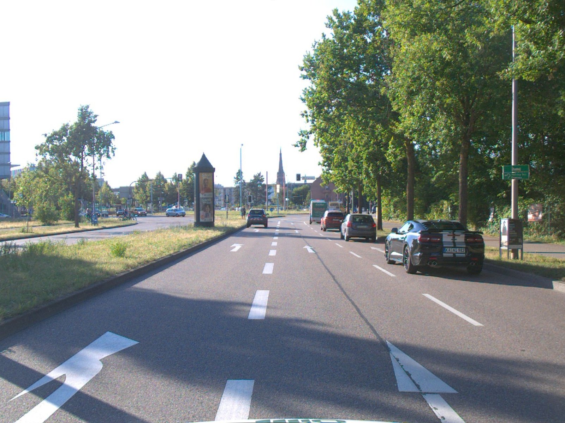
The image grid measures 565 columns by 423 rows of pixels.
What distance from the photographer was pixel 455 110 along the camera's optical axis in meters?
22.7

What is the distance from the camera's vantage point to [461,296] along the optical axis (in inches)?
424

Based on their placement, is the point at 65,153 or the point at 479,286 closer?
the point at 479,286

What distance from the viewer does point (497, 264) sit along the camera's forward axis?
1566 centimetres

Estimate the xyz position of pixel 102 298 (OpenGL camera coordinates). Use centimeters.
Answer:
(-313, -144, -982)

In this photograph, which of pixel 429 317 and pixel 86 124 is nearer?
pixel 429 317

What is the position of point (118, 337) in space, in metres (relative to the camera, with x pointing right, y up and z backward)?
(-1.99, -1.46, -6.91)

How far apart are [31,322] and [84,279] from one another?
3.22m

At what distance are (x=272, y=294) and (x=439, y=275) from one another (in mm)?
5445

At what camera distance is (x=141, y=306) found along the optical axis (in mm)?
9217

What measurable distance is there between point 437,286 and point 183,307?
5.81m

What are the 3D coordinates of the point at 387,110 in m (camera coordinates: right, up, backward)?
(5.23, 4.82, -28.59)

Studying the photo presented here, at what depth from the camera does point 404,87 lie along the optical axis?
21.7 m

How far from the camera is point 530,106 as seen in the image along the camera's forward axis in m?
22.6

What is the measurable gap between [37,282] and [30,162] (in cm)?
3569

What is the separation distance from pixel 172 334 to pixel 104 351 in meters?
1.08

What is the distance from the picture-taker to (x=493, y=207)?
3415 centimetres

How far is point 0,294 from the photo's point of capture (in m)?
8.60

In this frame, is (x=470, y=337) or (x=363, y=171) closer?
(x=470, y=337)

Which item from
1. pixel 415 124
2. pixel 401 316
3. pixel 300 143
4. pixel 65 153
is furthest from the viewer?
pixel 65 153

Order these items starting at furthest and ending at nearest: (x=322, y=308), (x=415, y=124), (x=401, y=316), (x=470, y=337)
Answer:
(x=415, y=124) > (x=322, y=308) > (x=401, y=316) > (x=470, y=337)

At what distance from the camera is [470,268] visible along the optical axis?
1361 cm

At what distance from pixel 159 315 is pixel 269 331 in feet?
6.22
